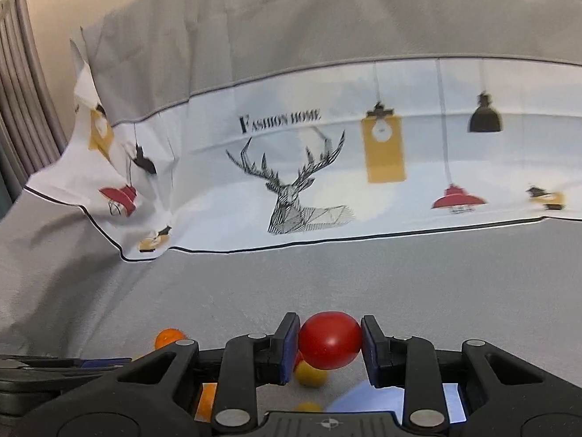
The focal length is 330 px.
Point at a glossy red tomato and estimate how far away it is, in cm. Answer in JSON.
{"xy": [330, 340], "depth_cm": 13.4}
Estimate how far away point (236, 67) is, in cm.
45.4
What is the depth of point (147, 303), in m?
0.387
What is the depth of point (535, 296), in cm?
31.2
